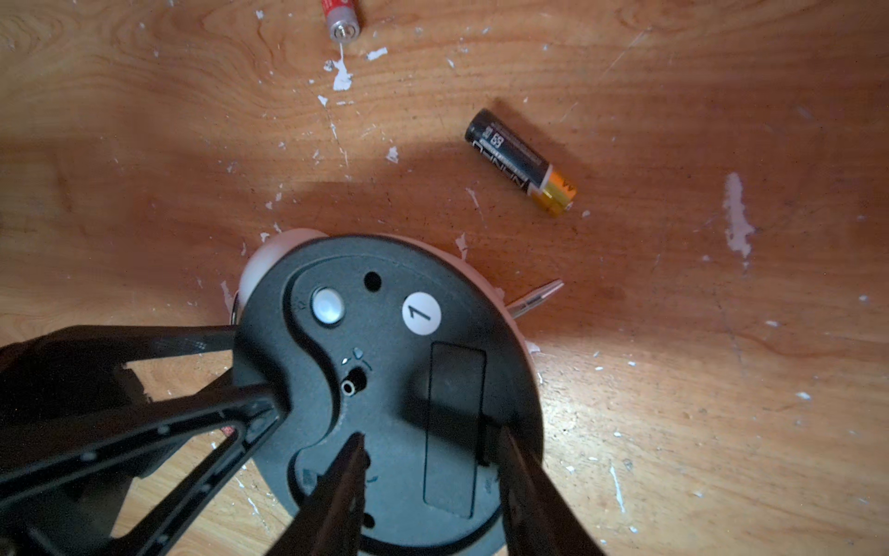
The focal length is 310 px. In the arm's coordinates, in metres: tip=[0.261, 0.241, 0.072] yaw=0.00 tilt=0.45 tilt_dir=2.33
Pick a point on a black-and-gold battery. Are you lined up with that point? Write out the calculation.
Black-and-gold battery: at (492, 137)
Where the gripper would land: (444, 433)
Gap right in the image ~ 0.008 m
Gap up in the image ~ 0.094 m
Image right, in the arm's axes = (cos(yaw), sin(yaw)) = (cos(0.00), sin(0.00)) = (1.000, 0.000)
Image up, in the arm's axes = (-sin(yaw), cos(yaw)) = (0.000, 1.000)
Move = gap right * image right + gap up * image up = 0.008 * (1.000, 0.000) + 0.094 * (0.000, 1.000) = (0.008, 0.094) m
New position = tip + move = (0.261, 0.241) + (0.008, 0.094) = (0.269, 0.335) m
Length of the move = sqrt(0.008**2 + 0.094**2) = 0.094 m
Lined up (within 0.02 m)? 0.094 >= 0.02, so no
